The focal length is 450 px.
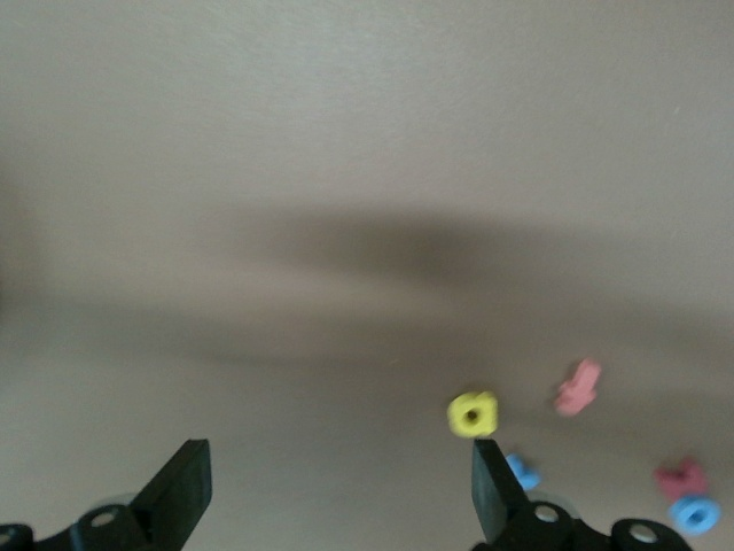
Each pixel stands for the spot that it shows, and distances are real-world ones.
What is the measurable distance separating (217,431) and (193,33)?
219 mm

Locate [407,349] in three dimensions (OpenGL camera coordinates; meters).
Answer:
(0.021, -0.039, -0.254)

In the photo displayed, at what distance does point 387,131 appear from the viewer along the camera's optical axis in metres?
0.22

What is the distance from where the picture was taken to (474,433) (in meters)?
0.26

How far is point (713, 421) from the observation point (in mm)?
266

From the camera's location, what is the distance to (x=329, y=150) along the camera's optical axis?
22.2 cm

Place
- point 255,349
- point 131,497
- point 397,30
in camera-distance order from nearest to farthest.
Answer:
point 397,30 → point 255,349 → point 131,497

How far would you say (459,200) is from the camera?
0.23m

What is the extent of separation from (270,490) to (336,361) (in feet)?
0.34

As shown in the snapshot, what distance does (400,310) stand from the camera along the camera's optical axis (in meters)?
0.25

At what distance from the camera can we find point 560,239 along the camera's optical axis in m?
0.23

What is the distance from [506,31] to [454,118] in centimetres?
4.4

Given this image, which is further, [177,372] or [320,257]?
[177,372]

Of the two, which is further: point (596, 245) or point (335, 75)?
point (596, 245)

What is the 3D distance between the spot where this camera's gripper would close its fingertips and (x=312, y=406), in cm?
10.5

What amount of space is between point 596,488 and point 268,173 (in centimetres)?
27.7

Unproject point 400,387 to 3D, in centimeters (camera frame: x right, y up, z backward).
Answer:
(1.8, -6.3, -26.1)

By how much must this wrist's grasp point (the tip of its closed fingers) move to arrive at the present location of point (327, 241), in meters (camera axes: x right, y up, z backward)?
(-0.012, 0.083, -0.072)

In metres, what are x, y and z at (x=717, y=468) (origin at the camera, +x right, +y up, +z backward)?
(0.218, -0.118, -0.277)

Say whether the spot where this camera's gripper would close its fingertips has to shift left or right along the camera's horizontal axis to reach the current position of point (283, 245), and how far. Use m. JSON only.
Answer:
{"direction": "left", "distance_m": 0.036}

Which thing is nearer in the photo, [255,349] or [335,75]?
[335,75]

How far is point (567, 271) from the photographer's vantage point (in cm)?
23.9

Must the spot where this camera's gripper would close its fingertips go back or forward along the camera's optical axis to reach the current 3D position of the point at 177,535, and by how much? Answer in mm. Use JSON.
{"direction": "back", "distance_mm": 40}

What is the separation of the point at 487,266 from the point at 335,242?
0.271 feet

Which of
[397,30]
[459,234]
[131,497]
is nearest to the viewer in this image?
[397,30]

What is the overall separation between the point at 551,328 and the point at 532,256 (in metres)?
0.04

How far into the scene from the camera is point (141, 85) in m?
0.21
